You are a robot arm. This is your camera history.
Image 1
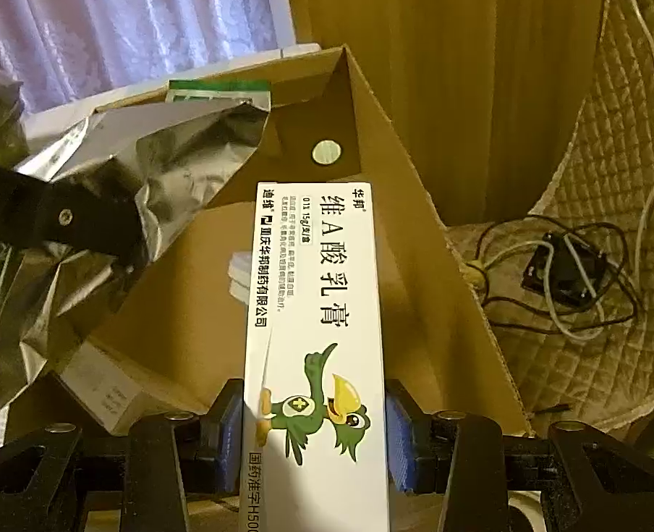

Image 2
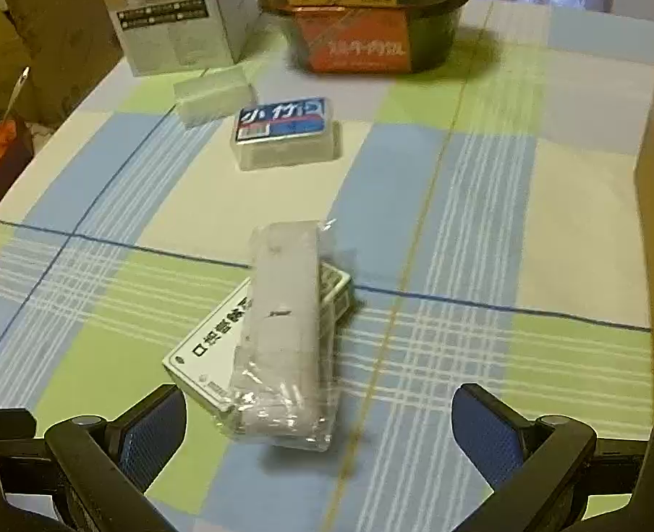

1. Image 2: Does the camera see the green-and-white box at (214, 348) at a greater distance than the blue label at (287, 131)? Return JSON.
{"result": false}
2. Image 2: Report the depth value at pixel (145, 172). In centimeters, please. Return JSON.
{"result_cm": 47.1}
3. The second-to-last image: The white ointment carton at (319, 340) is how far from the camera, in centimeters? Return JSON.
{"result_cm": 13.4}
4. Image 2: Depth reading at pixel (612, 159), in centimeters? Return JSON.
{"result_cm": 39.8}
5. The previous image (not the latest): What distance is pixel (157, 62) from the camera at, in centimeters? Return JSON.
{"result_cm": 149.8}
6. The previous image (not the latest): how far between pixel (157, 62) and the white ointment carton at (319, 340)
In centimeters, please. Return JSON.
{"result_cm": 158.7}
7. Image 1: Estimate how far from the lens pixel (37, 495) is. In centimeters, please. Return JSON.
{"result_cm": 6.3}
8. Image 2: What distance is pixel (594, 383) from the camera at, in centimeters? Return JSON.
{"result_cm": 28.6}
